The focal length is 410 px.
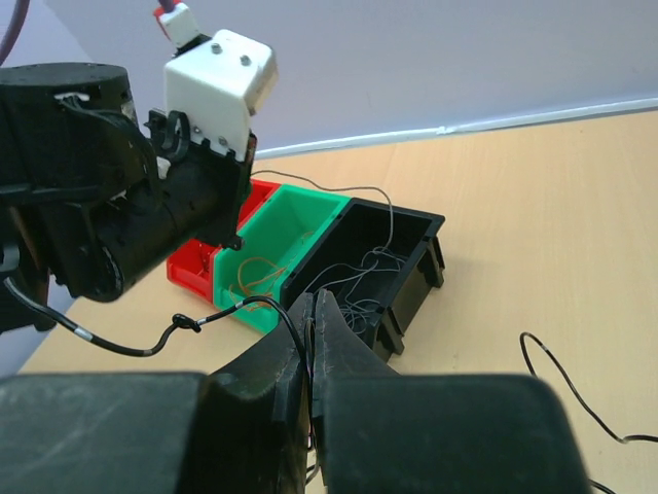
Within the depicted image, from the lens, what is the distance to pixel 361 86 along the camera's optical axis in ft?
2.14

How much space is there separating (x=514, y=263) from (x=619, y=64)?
0.31 m

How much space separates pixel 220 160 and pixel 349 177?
38.1 centimetres

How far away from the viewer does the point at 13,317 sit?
0.20 meters

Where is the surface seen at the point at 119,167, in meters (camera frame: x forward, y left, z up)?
(0.206, 0.108, 0.042)

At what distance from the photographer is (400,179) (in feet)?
1.96

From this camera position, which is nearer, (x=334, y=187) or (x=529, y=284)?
(x=529, y=284)

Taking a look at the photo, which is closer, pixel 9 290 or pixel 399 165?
pixel 9 290

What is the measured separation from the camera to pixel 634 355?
33.3 centimetres

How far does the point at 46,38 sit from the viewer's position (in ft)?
2.30

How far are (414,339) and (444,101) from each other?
0.39m

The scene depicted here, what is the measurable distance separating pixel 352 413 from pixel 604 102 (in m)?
0.67

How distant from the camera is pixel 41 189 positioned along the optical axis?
19.2 centimetres

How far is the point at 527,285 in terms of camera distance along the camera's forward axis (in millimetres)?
411

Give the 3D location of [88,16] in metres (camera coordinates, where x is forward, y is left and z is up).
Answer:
(0.710, 0.428, 0.412)

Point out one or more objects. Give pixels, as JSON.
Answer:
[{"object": "dark cable", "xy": [184, 324]}, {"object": "black cable", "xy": [572, 388]}]

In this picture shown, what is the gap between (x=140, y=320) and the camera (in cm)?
59.0

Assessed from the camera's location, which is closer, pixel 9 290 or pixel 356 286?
pixel 9 290
